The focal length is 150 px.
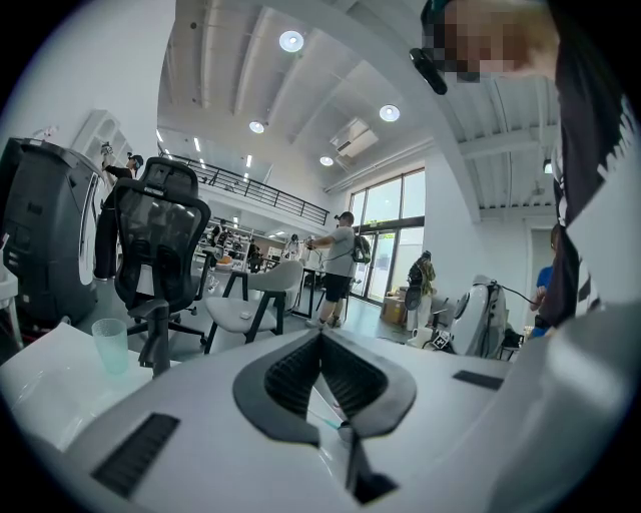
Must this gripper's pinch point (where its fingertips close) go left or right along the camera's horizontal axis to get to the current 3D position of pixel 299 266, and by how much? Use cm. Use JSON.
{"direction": "left", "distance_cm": 14.8}

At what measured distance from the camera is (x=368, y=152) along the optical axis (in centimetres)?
503.5

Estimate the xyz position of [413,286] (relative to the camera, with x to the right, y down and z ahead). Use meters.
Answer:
(1.753, 0.578, 2.594)

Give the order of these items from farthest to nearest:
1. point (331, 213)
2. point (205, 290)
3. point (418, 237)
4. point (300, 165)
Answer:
point (331, 213) → point (300, 165) → point (418, 237) → point (205, 290)

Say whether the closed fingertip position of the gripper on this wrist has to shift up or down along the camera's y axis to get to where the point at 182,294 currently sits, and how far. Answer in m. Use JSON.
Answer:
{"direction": "down", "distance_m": 0.161}

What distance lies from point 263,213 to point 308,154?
3.248m

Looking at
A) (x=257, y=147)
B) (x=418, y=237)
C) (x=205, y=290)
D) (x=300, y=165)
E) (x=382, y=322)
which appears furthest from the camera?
(x=300, y=165)

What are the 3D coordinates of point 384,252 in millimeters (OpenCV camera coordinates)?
(2083, -91, 4778)

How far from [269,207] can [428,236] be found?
5320 mm

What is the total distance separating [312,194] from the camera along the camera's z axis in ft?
21.724

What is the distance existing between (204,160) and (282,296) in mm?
6867

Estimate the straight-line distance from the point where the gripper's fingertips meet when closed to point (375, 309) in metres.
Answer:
4.408

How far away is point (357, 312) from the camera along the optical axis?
10.913 ft

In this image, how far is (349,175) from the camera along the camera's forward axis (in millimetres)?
5498

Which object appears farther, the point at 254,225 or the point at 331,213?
the point at 331,213

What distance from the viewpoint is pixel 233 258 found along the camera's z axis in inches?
202.80

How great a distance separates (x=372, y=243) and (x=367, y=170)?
2.721 metres

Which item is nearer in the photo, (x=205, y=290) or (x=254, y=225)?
(x=205, y=290)

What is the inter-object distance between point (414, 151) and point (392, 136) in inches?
46.08

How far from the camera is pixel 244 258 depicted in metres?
5.242

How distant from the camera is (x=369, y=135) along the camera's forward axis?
4025mm

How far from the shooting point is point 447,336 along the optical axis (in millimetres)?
624

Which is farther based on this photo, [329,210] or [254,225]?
[329,210]

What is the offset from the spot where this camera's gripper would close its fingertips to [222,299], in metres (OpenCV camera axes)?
(-0.644, 0.228, 0.753)

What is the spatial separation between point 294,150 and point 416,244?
5.810 m

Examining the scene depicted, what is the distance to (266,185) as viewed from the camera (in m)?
5.430

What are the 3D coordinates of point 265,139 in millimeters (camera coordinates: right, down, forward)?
(-2135, -4508, 4839)
